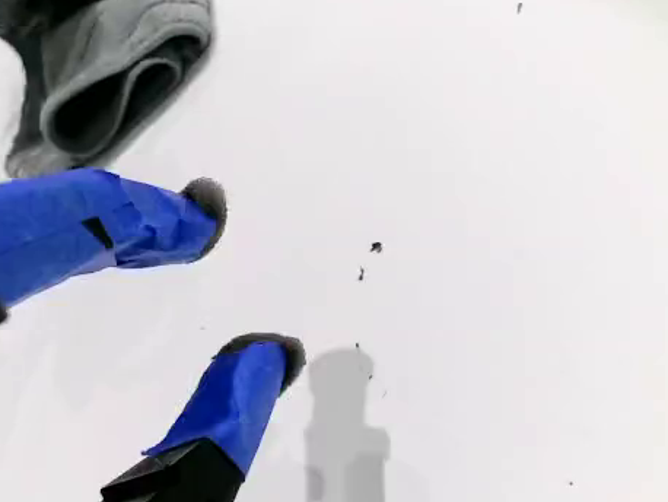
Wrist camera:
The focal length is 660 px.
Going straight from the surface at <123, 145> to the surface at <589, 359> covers 21.4cm.
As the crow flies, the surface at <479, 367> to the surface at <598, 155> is 5.5cm.
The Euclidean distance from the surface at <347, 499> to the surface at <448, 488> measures 2.7cm.
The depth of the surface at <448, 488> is 14.3cm.
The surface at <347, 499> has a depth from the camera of 15.7cm.
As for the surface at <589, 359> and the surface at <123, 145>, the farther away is the surface at <123, 145>.
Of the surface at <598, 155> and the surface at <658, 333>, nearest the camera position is the surface at <658, 333>.
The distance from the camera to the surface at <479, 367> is 15.0cm.
